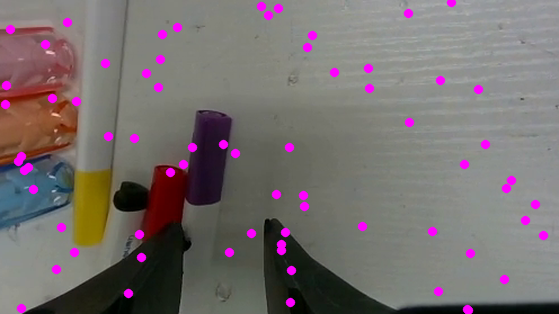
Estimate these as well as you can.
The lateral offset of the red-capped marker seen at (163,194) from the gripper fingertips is two centimetres left.
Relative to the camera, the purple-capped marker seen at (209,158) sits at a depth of fifteen centimetres.
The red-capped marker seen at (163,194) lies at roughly sixteen centimetres from the camera.
